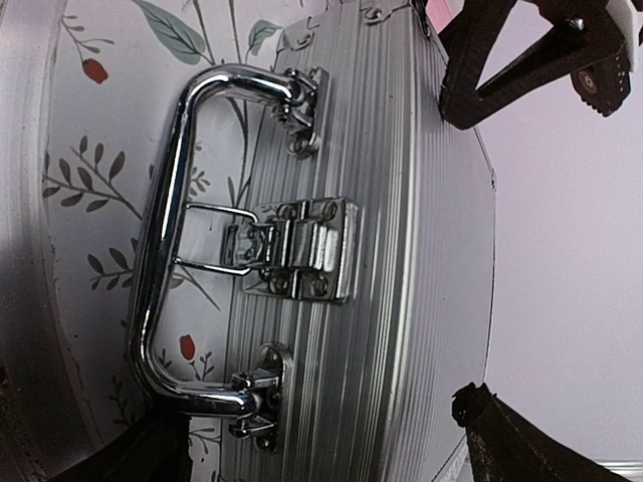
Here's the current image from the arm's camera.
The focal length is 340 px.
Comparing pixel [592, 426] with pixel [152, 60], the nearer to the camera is pixel [152, 60].
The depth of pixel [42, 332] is 6.2 cm.
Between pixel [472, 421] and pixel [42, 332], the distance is 11.9 cm.
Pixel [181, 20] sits 9.3 cm from the camera.
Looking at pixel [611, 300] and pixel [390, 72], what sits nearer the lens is pixel [390, 72].
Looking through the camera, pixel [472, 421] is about 8.5 cm away.
